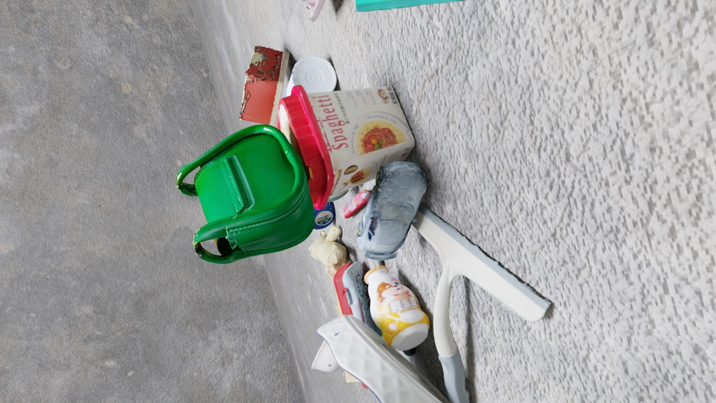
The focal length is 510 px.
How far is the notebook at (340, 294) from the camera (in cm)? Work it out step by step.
Edge pixels: (344, 264), (357, 382)
True size ≈ 22.0 cm
Size in pixels = √((357 - 344)² + (382 - 264)²) = 119 px
Distance = focal length · true size / size in pixels = 510 · 22.0 / 119 = 94.3 cm
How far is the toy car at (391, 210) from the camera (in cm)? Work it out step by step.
Edge pixels: (408, 161), (372, 259)
True size ≈ 11.1 cm
Size in pixels = √((408 - 372)² + (259 - 161)²) = 104 px
Distance = focal length · true size / size in pixels = 510 · 11.1 / 104 = 54.4 cm
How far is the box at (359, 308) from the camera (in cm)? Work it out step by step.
Edge pixels: (343, 264), (357, 381)
True size ≈ 19.1 cm
Size in pixels = √((357 - 343)² + (381 - 264)²) = 118 px
Distance = focal length · true size / size in pixels = 510 · 19.1 / 118 = 82.6 cm
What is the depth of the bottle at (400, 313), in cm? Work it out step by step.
Edge pixels: (372, 267), (417, 346)
True size ≈ 11.6 cm
Size in pixels = √((417 - 372)² + (346 - 267)²) = 91 px
Distance = focal length · true size / size in pixels = 510 · 11.6 / 91 = 65.0 cm
